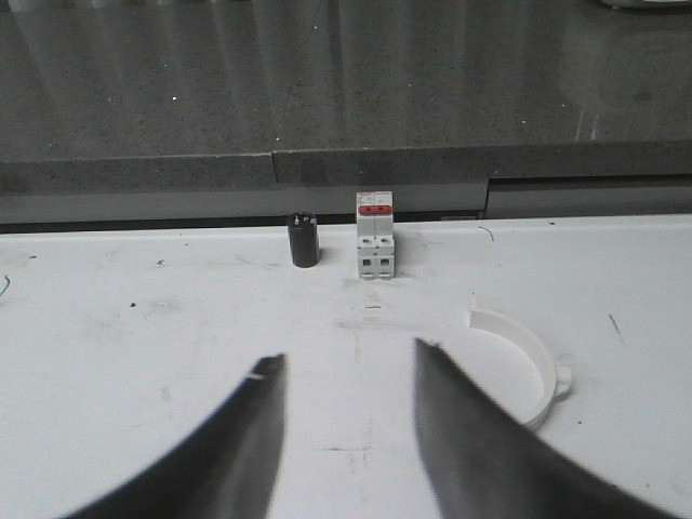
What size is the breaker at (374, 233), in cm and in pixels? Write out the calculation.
Real size: about 8.3 cm
Endpoints: (374, 193), (376, 277)
Size in pixels = sqrt((376 - 374)^2 + (277 - 193)^2) = 84 px
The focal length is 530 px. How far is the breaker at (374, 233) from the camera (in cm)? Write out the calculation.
Depth = focal length * real size / size in pixels = 530 * 8.3 / 84 = 52.4 cm
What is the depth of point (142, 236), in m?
0.607
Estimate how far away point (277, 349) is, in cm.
46.4
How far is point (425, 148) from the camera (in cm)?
53.5
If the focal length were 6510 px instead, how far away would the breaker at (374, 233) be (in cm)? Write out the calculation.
Depth = focal length * real size / size in pixels = 6510 * 8.3 / 84 = 643.3 cm
